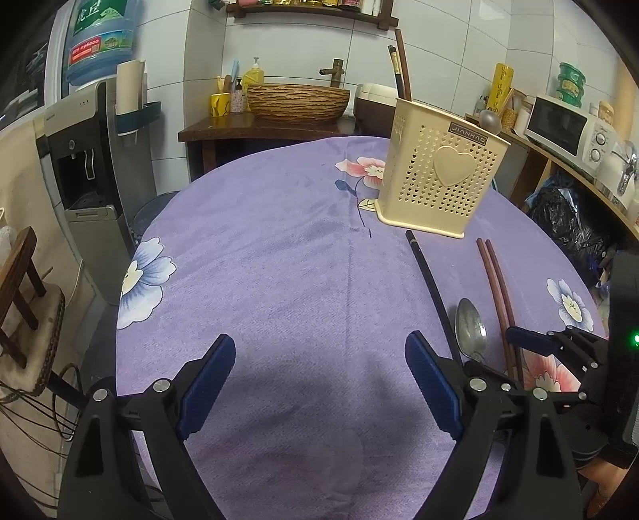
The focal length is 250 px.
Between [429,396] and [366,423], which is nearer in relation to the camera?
[429,396]

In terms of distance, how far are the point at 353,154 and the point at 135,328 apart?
490 mm

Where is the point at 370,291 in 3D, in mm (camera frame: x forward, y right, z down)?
(213, 45, 21)

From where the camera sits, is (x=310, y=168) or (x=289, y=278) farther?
(x=310, y=168)

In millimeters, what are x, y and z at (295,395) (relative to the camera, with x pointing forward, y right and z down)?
(141, -15, 81)

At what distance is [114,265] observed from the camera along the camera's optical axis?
0.703 metres

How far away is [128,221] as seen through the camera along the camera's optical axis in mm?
653

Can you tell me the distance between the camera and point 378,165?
0.460m

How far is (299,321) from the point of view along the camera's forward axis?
18.2 centimetres

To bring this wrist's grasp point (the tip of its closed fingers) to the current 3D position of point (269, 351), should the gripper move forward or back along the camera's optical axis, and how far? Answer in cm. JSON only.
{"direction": "forward", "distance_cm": 3.0}

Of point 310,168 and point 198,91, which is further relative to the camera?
point 198,91

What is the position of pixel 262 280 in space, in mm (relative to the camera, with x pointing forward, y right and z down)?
(207, -49, 10)

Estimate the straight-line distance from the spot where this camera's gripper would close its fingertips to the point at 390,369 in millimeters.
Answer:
70

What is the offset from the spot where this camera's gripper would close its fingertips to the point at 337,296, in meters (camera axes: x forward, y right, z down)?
(0.074, 0.015, -0.012)

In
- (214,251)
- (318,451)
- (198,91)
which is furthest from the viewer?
(198,91)

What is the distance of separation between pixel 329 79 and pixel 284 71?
0.701 ft

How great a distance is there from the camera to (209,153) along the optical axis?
2.352 ft

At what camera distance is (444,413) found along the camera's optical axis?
6.6 centimetres

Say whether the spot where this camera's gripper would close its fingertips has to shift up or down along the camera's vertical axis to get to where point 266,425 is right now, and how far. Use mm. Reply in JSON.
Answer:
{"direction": "down", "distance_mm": 59}

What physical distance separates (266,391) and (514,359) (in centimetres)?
22.5

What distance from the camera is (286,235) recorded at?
0.254m

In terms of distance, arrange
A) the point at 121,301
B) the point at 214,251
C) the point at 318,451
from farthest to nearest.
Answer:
the point at 214,251 → the point at 121,301 → the point at 318,451

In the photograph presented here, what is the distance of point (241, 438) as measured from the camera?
0.376 ft

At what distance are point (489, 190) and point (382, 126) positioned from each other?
0.383 m

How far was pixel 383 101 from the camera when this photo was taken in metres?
0.599

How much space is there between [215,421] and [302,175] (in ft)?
1.146

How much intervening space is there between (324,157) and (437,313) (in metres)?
0.363
